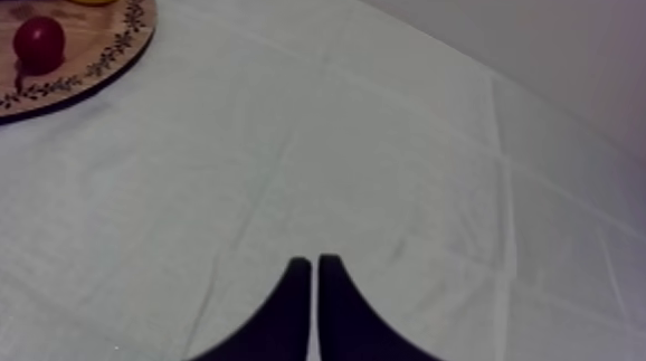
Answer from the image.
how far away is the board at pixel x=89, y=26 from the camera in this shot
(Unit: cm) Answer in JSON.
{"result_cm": 41.1}
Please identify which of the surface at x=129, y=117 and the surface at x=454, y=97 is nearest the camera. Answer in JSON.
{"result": "surface at x=129, y=117"}
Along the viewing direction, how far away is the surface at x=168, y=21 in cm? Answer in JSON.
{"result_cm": 45.3}
